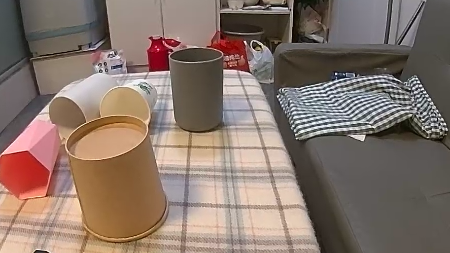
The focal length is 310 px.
<question>If this image were displayed mirrored, would the cream cup at (x=128, y=103) show up on the left or right half?
[1] right
[2] left</question>
<answer>1</answer>
<question>Turn the image a quarter turn anticlockwise: which of the pink hexagonal cup at (x=29, y=167) or the cream cup at (x=128, y=103) is then nearer the right-hand edge?
[1] the cream cup
[2] the pink hexagonal cup</question>
<answer>2</answer>
<question>Placing cropped thumbnails of the pink hexagonal cup at (x=29, y=167) and the grey cup at (x=196, y=96) side by side in their original left-to-right order, which would be at the right end, the grey cup at (x=196, y=96) or the pink hexagonal cup at (x=29, y=167)?
[1] the grey cup
[2] the pink hexagonal cup</question>
<answer>1</answer>
<question>If a bug swapped left and right in a detector, which object would it wrongly call the left one, the grey cup at (x=196, y=96) or the white cup at (x=77, y=103)?
[1] the white cup
[2] the grey cup</question>
<answer>2</answer>
<question>If a sideways scanning beam hits the pink hexagonal cup at (x=29, y=167) after the tan cup at (x=117, y=177), is it travelling toward the right or left?
[1] right
[2] left</question>
<answer>2</answer>
<question>Would an on-camera flash light the tan cup at (x=117, y=177) less strongly than the white cup at (x=77, y=103)?
[1] yes
[2] no</question>
<answer>2</answer>
